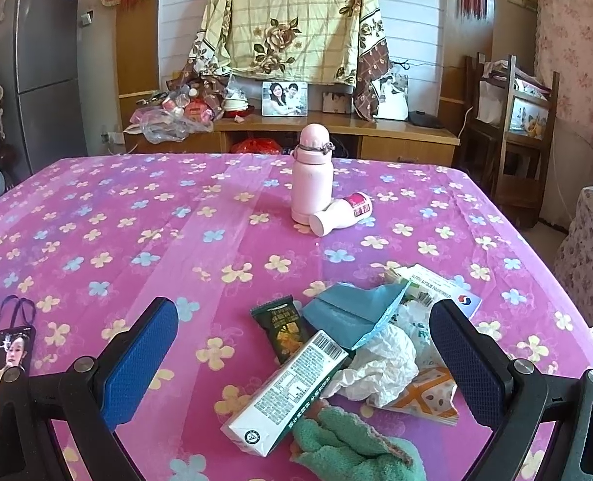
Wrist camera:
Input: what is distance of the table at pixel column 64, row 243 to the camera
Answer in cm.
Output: roughly 44.6 centimetres
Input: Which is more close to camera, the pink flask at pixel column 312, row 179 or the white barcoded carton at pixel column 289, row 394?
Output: the white barcoded carton
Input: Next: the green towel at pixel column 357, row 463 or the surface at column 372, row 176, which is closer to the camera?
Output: the green towel at pixel column 357, row 463
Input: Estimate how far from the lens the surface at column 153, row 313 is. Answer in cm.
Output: roughly 9.7 centimetres
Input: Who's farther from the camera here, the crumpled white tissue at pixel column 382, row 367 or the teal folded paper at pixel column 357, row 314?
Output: the teal folded paper
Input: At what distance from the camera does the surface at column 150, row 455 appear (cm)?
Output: roughly 19.0 centimetres
